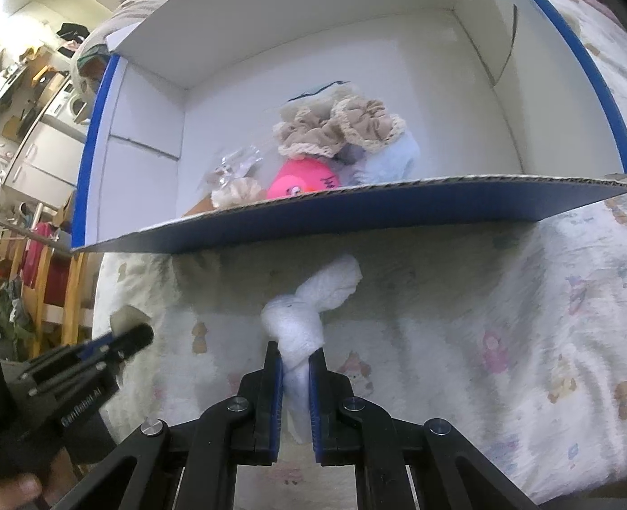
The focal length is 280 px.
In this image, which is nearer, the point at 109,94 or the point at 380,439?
the point at 380,439

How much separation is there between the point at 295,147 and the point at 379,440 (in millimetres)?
146

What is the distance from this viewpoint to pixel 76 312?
102.4 centimetres

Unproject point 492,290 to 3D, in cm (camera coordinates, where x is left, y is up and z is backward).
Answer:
(-11.1, -1.9, -14.4)

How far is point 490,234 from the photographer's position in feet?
0.509

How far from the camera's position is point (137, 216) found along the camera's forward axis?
22.7cm

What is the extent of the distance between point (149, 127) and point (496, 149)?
12.69 inches

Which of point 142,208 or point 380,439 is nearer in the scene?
point 380,439

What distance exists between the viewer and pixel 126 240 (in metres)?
0.137

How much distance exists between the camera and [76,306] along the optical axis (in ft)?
3.400

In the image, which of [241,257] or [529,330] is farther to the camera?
[241,257]

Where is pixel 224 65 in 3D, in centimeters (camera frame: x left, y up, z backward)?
(9.8, 22.7, -25.9)

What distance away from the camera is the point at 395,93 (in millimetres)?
189

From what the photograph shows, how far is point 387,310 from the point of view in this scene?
167mm

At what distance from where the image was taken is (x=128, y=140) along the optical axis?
214 millimetres

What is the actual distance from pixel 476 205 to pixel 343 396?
0.091 m

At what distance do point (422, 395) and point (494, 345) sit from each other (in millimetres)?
53
